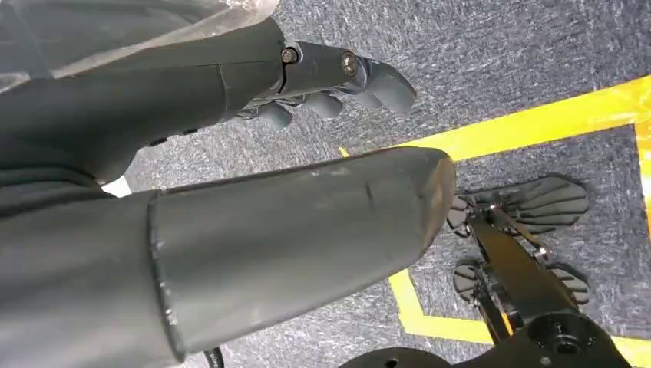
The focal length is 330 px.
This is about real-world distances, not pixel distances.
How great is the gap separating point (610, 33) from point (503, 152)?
20.4cm

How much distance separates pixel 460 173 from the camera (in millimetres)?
597

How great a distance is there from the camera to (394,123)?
630 mm

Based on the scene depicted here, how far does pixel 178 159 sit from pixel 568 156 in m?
1.003

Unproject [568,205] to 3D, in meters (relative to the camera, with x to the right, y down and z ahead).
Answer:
(0.368, 0.025, 0.515)

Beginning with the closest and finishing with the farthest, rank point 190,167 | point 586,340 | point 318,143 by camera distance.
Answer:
point 586,340 < point 318,143 < point 190,167

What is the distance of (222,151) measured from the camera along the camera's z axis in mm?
922

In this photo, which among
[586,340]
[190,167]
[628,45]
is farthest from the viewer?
[190,167]

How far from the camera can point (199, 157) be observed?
0.979 meters

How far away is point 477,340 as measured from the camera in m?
0.715

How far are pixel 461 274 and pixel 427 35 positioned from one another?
1.479 ft

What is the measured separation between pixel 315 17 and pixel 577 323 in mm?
619

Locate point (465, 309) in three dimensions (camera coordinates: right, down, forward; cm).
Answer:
(28.0, 25.5, 70.0)

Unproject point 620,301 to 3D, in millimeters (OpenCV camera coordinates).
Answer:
(476, 186, 544)

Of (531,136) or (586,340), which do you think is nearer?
(586,340)

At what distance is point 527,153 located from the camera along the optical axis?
53.1 cm

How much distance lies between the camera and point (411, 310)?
2.546 ft

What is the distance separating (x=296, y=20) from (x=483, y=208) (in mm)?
508

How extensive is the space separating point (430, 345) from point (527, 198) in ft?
1.466

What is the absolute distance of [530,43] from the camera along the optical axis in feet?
1.562

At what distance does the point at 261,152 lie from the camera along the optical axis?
0.851 m

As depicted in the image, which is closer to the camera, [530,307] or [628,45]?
[530,307]
